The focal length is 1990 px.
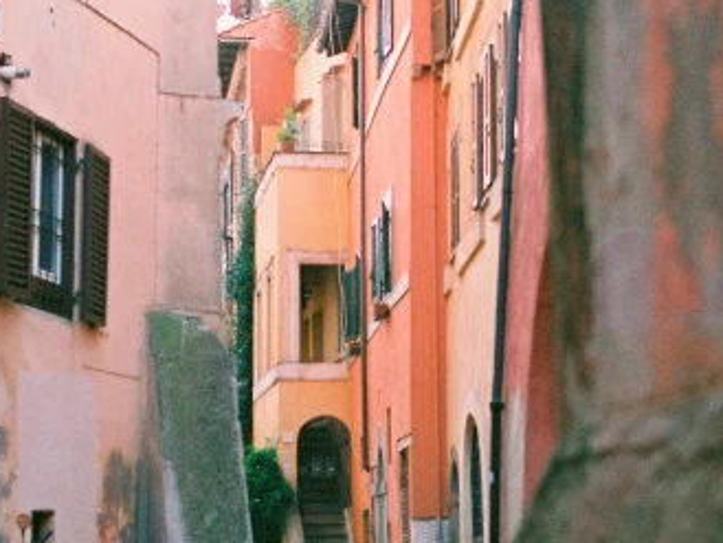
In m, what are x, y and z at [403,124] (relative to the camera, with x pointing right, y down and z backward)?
(0.50, -1.74, -23.60)

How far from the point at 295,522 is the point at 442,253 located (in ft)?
31.6

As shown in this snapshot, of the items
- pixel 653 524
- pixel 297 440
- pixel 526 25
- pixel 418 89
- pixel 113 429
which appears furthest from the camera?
pixel 297 440

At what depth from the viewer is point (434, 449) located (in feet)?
75.7

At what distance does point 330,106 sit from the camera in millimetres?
33090

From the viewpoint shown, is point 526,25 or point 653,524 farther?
point 526,25

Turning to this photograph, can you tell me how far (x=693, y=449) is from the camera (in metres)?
3.08

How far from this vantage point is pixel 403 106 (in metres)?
23.7

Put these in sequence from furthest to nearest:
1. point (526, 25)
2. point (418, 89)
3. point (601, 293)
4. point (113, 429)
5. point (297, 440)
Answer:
point (297, 440) → point (418, 89) → point (113, 429) → point (526, 25) → point (601, 293)

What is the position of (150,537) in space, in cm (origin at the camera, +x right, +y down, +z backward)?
(-174, 220, -1655)

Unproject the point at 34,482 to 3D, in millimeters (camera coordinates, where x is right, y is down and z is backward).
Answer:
(-2436, 1573, -14949)

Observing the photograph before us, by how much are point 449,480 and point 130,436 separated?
6686mm

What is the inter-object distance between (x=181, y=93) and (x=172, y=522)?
151 inches

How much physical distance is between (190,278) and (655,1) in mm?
14003

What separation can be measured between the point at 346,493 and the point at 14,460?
18.9 m

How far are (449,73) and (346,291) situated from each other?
7893 millimetres

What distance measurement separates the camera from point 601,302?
12.2 ft

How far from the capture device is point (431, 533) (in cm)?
2308

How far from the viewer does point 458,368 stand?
21.1m

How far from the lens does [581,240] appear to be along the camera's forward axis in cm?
384

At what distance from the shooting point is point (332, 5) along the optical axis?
29587 mm

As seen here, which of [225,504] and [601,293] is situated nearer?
[601,293]

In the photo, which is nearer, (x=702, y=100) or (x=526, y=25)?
(x=702, y=100)
